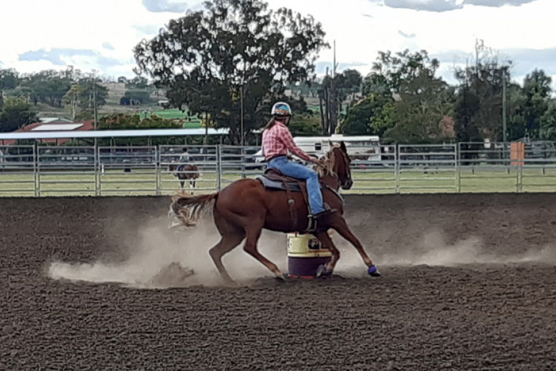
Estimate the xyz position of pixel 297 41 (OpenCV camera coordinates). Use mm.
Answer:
(1232, -8951, 57069)

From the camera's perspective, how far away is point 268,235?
14.9 metres

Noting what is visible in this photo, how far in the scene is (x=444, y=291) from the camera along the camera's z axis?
867cm

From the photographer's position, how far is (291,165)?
952 centimetres

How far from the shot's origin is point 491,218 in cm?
1705

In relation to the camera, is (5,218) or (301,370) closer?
(301,370)

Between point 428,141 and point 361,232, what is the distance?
154 ft

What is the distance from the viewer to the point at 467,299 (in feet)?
26.8

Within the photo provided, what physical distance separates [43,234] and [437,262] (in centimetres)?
715

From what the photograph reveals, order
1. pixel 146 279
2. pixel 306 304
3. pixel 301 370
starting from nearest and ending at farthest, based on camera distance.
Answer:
pixel 301 370, pixel 306 304, pixel 146 279

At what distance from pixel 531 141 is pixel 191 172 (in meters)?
36.4

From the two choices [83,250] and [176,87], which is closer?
[83,250]

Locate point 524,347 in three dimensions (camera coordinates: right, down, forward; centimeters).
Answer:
(163, 107, 607)

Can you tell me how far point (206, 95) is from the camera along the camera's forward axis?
5591cm

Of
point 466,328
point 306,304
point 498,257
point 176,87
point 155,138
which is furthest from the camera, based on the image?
point 155,138

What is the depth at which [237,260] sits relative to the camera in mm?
11617

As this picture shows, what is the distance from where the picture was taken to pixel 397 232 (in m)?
15.2

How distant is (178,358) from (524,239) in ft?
29.8

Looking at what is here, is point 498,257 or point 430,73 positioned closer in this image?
point 498,257

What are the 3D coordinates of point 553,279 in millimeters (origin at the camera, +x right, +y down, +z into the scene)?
(2808, 956, 9332)

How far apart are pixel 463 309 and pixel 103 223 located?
10821 mm

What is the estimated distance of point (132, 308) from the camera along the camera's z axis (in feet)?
26.3

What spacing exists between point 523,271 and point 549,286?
1229 mm
